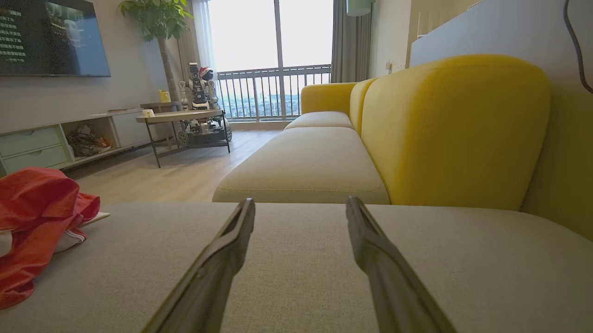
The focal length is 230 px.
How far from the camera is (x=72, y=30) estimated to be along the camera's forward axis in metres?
1.882

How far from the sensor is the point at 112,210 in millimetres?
527

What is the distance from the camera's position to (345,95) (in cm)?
241.8

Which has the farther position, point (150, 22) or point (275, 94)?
point (275, 94)

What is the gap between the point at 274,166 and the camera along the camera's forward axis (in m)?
0.813

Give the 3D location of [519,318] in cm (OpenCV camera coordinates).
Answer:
(23.0, 15.8, 22.3)

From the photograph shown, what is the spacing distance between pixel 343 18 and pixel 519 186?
3.031 metres

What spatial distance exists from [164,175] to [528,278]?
6.692 ft

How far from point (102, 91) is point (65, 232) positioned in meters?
2.576

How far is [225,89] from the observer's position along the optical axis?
3533 millimetres

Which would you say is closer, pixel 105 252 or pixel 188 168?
pixel 105 252

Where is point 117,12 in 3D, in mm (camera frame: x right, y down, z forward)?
(-1911, -1638, 2349)

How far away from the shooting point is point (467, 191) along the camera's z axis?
0.527m

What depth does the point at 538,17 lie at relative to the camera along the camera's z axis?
49.9 cm

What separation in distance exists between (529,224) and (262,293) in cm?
48.3

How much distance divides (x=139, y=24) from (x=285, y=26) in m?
1.783

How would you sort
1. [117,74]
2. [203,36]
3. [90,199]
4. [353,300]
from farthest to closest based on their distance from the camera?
[203,36] > [117,74] > [90,199] > [353,300]

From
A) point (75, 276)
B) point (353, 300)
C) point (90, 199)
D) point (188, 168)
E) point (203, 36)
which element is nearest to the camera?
point (353, 300)

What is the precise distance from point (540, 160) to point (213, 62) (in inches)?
146.23

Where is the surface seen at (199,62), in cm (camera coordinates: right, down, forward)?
(-141.5, -150.3, 333.4)

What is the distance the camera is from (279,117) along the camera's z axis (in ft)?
11.599

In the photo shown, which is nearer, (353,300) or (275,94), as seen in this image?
(353,300)

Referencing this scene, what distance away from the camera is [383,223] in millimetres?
405
